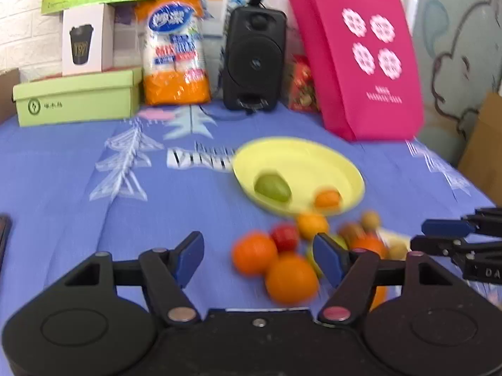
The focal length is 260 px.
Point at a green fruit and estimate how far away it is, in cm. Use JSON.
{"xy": [272, 187], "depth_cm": 30.1}
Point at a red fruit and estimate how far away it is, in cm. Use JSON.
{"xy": [284, 236], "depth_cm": 24.3}
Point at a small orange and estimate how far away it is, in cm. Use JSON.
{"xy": [326, 197], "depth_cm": 30.9}
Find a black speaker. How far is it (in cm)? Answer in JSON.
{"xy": [254, 57], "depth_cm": 51.0}
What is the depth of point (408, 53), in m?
0.563
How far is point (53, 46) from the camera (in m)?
0.459
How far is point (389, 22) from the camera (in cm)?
54.7
